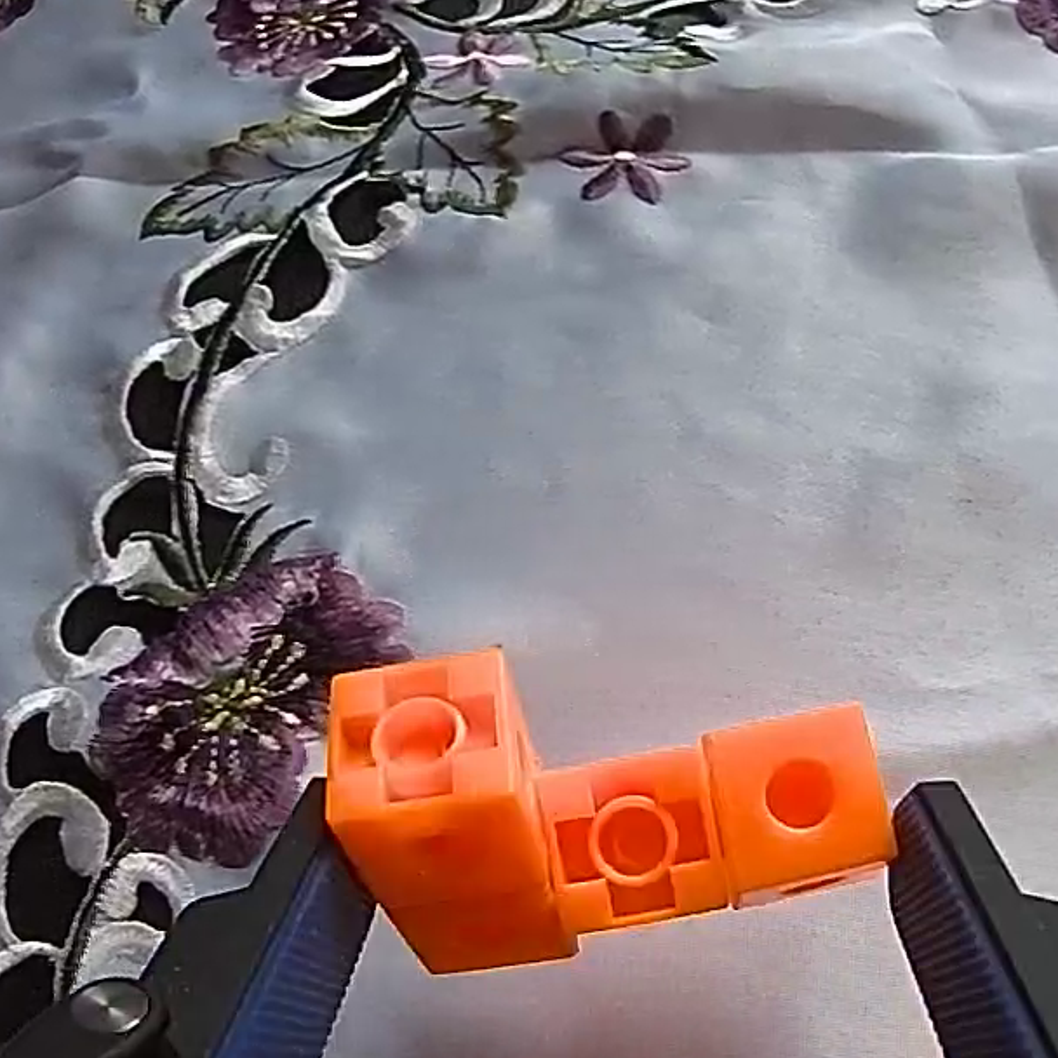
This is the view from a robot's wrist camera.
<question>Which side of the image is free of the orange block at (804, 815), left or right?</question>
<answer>left</answer>
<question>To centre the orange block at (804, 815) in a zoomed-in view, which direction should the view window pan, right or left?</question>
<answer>right</answer>
